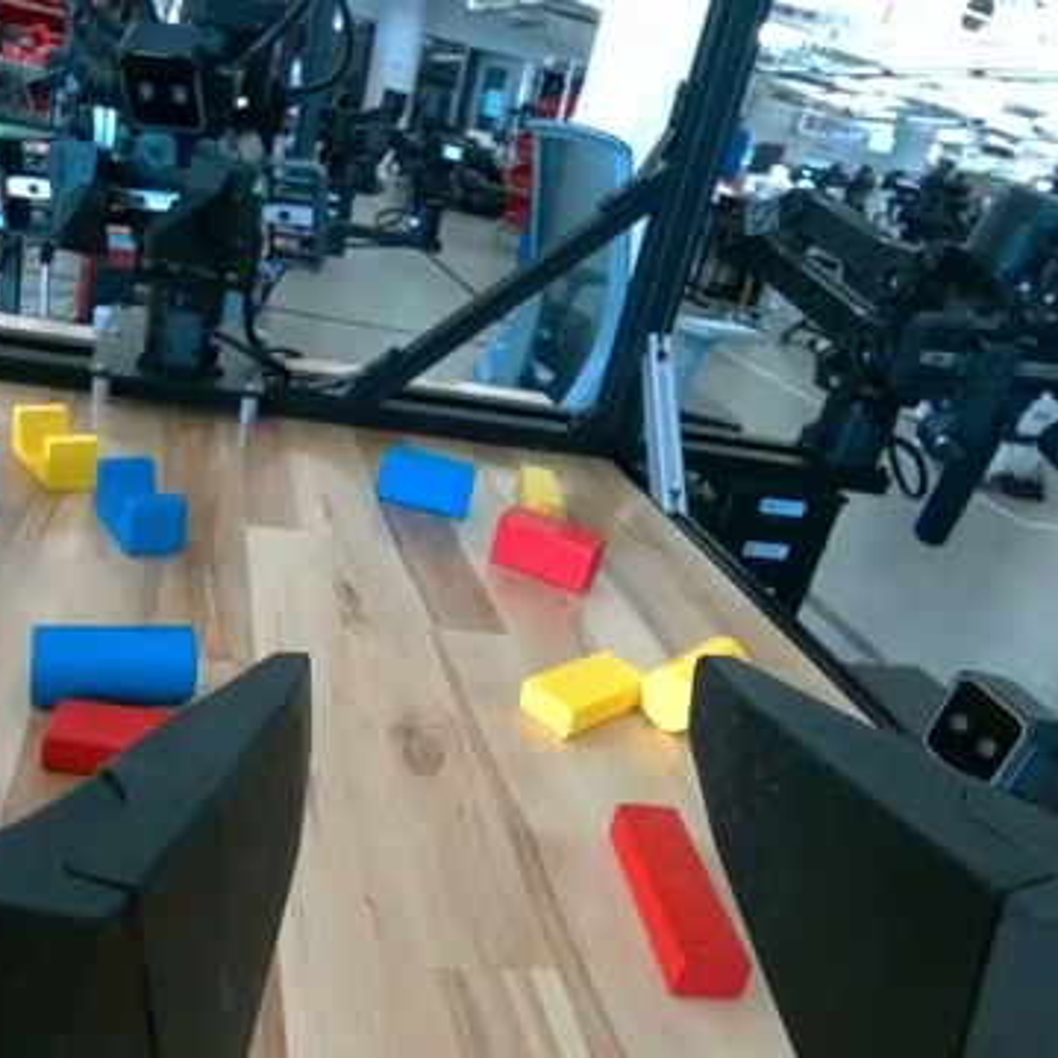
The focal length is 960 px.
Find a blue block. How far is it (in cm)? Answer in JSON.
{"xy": [430, 480], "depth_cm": 63.5}
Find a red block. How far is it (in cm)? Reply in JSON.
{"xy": [703, 956], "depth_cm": 30.5}
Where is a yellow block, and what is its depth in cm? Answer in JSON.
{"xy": [586, 692], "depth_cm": 43.7}
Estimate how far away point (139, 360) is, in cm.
72.3
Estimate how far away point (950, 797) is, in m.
0.073
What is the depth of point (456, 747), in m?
0.403
